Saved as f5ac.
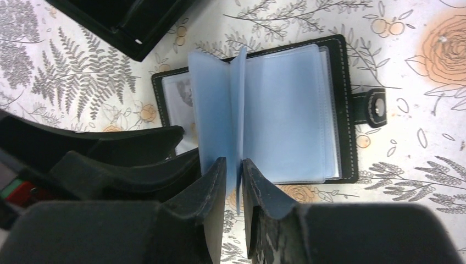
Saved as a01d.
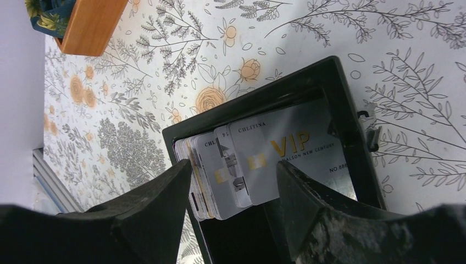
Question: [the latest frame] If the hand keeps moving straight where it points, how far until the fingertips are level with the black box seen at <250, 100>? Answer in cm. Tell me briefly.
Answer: 2.1 centimeters in the pointing direction.

